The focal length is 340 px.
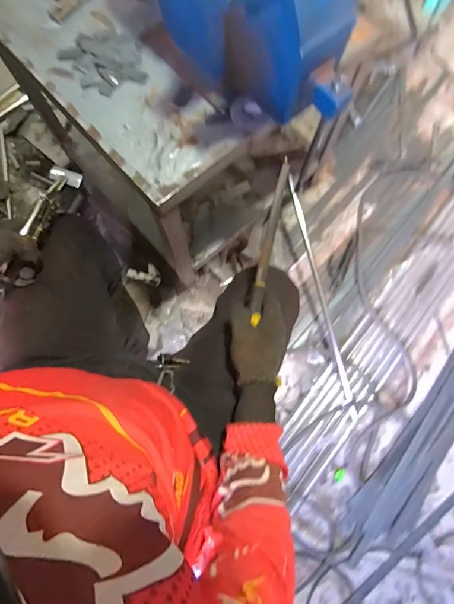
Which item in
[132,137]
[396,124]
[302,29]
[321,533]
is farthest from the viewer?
[396,124]

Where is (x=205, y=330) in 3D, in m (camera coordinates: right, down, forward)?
(-0.037, 0.050, 0.601)

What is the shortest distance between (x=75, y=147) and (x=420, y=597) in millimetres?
1579

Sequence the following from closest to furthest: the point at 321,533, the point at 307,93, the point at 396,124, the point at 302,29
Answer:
the point at 302,29, the point at 307,93, the point at 321,533, the point at 396,124

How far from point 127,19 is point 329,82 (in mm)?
439

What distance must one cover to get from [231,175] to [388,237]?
55.9 centimetres

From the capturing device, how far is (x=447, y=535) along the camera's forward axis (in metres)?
0.913

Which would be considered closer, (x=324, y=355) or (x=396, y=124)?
(x=324, y=355)

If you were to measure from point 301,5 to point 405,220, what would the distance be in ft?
2.917

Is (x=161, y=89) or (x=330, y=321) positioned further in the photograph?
(x=330, y=321)

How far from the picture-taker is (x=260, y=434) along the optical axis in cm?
42.8

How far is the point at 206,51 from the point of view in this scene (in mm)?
578

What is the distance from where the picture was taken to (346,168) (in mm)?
1167

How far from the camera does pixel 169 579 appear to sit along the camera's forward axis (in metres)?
0.198

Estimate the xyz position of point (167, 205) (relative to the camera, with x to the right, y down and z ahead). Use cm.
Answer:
(-10.6, -17.2, 60.7)

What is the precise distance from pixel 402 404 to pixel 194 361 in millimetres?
684

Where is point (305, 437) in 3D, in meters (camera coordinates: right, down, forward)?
(0.220, 0.375, 0.948)

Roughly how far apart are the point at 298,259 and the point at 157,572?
989mm

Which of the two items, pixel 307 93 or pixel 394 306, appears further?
pixel 394 306

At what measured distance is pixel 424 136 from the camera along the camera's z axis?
121.2cm

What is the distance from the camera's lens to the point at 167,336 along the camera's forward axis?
1.043 metres

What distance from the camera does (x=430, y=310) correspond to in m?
1.041

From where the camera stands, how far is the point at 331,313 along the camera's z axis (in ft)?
3.508
